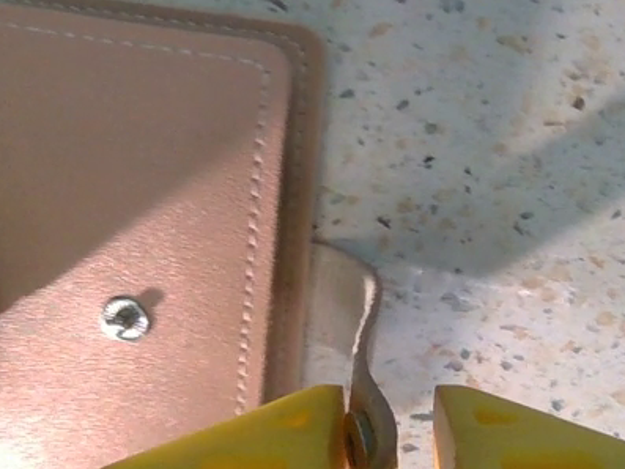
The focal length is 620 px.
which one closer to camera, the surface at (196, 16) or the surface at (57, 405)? the surface at (196, 16)
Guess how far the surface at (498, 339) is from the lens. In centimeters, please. 12.1 cm
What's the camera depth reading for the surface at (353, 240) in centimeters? 11.8 cm
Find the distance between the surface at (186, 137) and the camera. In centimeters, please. 9.9 cm
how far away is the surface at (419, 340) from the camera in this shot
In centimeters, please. 12.5 cm
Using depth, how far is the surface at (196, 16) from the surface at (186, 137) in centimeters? 2.4 cm
